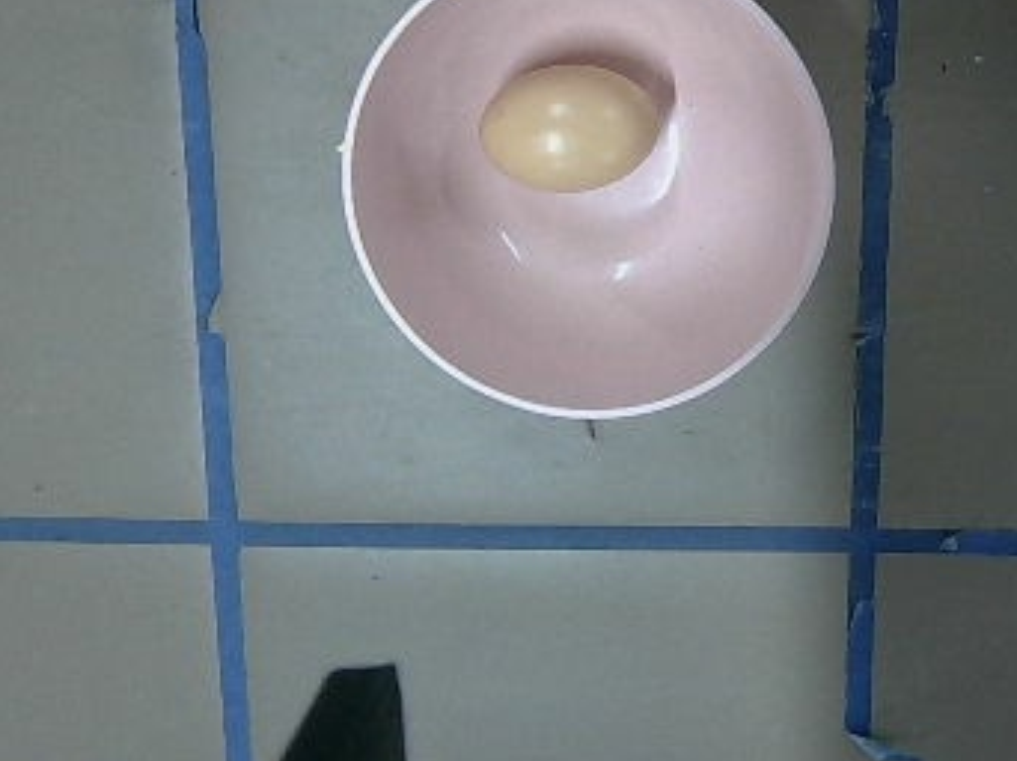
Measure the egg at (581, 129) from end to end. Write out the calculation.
Actual size ≈ 5.8 cm
Edges: (480, 129), (658, 129)
Size in the image = 658 − 480 = 178 px
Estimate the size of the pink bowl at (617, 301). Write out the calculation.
Actual size ≈ 14.8 cm
Edges: (416, 5), (761, 350)
Size in the image = √((761 − 416)² + (350 − 5)²) = 488 px
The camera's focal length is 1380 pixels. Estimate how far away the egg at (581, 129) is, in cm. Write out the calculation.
Distance = focal length × actual size ÷ size in the image = 1380 × 5.8 ÷ 178 = 45.0 cm
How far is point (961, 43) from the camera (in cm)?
47.7
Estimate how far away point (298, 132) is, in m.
0.485
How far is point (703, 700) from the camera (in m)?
0.532
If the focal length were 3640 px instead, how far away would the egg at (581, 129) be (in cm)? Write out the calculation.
Distance = focal length × actual size ÷ size in the image = 3640 × 5.8 ÷ 178 = 118.6 cm
